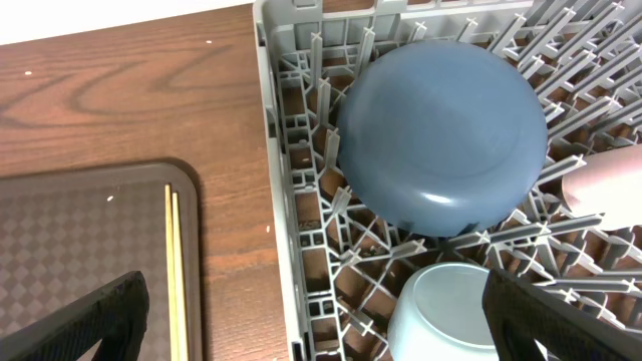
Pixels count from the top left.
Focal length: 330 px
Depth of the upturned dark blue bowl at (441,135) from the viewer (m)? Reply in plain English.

In this image, the depth of the upturned dark blue bowl at (441,135) is roughly 0.278 m.

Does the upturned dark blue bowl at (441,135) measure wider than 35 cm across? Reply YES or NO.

NO

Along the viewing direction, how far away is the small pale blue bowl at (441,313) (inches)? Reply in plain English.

The depth of the small pale blue bowl at (441,313) is 9.2 in.

